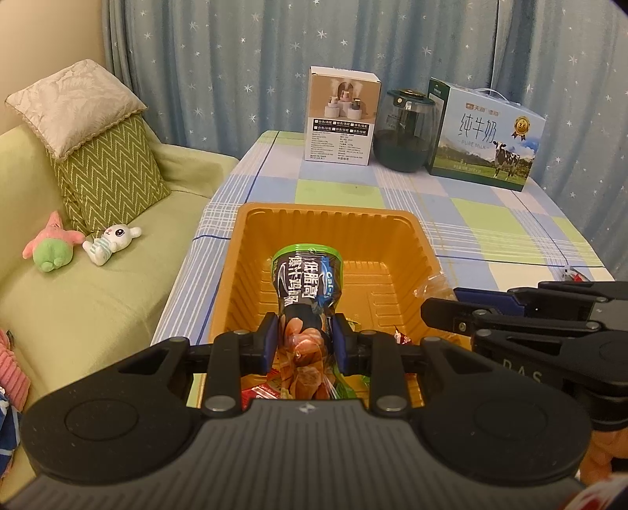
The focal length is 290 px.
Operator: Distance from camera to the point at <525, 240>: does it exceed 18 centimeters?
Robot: yes
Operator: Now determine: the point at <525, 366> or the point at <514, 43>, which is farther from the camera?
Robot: The point at <514, 43> is the more distant one.
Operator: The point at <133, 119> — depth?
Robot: The depth is 89.4 centimeters.
